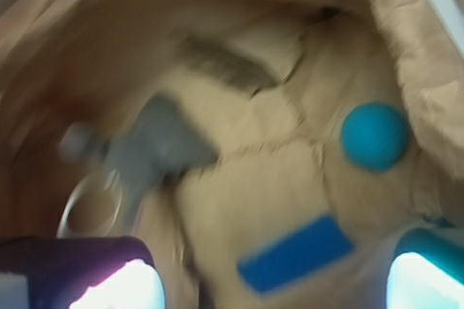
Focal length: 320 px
(1) How wide is the blue ball from the gripper's point of view?
Solution: 4 centimeters
(2) Depth reading at the blue ball?
Solution: 19 centimeters
